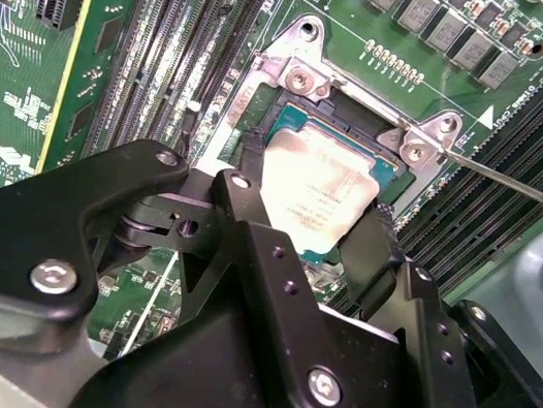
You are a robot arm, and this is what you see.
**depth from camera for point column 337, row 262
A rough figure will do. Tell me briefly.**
About 17 centimetres.

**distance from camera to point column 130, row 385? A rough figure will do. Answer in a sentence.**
It's roughly 6 centimetres from the lens.

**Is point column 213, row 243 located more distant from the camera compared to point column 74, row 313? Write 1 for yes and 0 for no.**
1

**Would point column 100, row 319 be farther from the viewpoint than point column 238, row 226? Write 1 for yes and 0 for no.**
1

